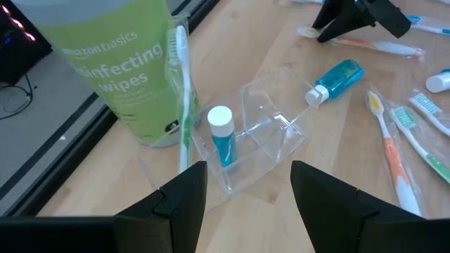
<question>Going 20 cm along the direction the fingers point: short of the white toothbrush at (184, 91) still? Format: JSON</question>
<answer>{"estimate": false}</answer>
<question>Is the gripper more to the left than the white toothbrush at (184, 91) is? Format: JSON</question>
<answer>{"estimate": false}</answer>
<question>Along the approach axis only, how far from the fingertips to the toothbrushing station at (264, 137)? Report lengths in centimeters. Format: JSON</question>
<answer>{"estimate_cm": 17.5}</answer>
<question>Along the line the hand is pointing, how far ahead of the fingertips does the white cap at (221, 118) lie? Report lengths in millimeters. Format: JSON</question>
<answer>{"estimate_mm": 93}</answer>
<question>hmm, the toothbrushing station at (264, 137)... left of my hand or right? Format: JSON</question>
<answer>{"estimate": "right"}</answer>
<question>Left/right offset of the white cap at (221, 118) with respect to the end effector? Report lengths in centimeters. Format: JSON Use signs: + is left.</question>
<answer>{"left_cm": 1.5}</answer>
